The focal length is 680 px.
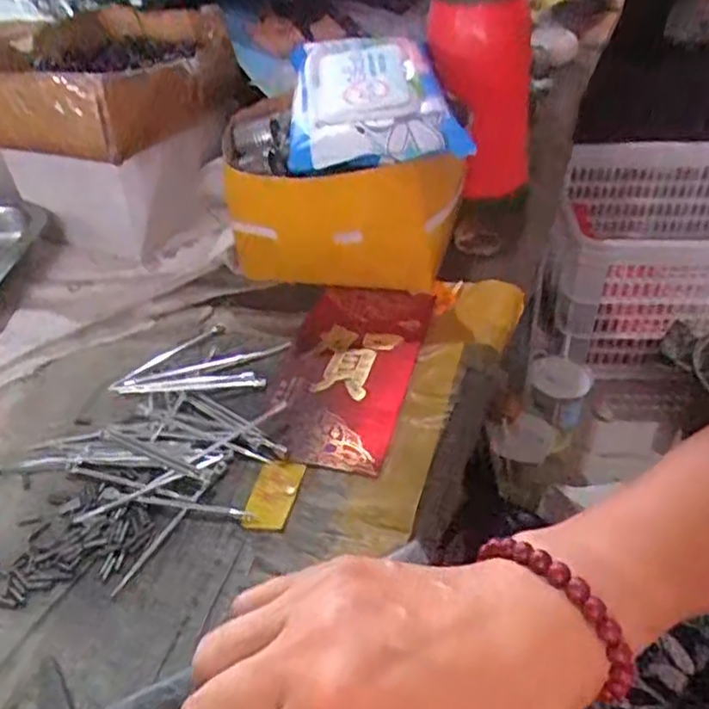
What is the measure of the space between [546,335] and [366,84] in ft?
2.775

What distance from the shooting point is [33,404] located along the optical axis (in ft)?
1.477

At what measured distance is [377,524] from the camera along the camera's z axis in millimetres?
347

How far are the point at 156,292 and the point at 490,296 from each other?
0.829 feet

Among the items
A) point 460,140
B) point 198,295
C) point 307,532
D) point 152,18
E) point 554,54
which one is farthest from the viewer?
point 554,54

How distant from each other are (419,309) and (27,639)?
0.302 metres

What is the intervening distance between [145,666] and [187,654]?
20 millimetres

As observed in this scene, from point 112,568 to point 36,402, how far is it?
0.528 feet

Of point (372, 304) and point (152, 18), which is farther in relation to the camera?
point (152, 18)

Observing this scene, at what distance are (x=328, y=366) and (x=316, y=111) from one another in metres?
0.169

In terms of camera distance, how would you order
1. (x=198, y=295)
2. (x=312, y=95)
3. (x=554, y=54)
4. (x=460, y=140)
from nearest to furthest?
(x=460, y=140) < (x=312, y=95) < (x=198, y=295) < (x=554, y=54)

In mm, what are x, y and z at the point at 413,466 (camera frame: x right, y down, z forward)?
(32, 61, 369)

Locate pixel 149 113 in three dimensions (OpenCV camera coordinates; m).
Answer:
(-0.143, -0.169, 0.474)

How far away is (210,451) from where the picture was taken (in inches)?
15.42

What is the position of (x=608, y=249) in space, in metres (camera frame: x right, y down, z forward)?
(0.428, -0.177, 1.142)

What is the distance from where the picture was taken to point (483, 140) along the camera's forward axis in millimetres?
556

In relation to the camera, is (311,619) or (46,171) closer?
(311,619)

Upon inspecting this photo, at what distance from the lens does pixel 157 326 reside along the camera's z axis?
496 mm

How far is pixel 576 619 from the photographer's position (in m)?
0.227

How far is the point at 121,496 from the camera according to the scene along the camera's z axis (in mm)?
372

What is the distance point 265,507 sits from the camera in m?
0.362

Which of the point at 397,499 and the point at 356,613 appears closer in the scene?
the point at 356,613

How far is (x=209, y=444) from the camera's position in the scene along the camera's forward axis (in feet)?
1.295
